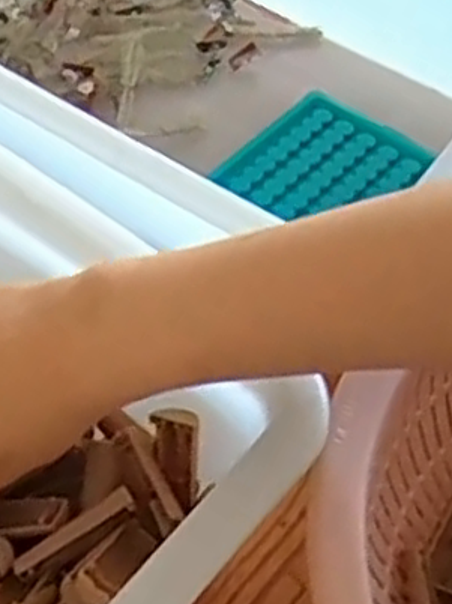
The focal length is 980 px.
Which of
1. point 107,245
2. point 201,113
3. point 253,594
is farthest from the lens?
point 201,113

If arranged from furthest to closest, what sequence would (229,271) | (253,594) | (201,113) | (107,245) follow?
(201,113) > (253,594) > (107,245) > (229,271)

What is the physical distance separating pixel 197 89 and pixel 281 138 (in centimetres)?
7.3

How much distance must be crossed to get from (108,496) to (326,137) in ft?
0.90

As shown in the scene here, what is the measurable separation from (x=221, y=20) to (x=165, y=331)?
37.6 cm

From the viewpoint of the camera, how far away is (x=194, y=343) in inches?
12.34

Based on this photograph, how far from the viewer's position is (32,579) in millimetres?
377

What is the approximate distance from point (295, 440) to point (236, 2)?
408 mm

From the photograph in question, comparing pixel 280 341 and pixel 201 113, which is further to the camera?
pixel 201 113

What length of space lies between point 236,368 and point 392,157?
27.9 cm

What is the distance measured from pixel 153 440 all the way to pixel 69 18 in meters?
0.33

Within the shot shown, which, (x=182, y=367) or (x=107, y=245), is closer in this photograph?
(x=182, y=367)

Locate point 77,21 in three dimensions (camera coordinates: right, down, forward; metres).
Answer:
(-0.095, -0.180, 0.612)

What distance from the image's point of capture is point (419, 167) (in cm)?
55.5

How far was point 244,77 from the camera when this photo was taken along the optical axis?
2.024ft

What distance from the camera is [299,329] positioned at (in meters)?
0.31

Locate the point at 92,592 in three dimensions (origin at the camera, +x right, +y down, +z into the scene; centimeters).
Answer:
(-4.5, 9.7, 34.0)

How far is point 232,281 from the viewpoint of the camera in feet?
1.00

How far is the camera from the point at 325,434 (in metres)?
0.34

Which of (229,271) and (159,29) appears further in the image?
(159,29)

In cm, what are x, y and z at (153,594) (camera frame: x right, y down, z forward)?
(-2.2, 8.9, 31.0)

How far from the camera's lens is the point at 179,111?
1.914ft

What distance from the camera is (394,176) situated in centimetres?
55.2
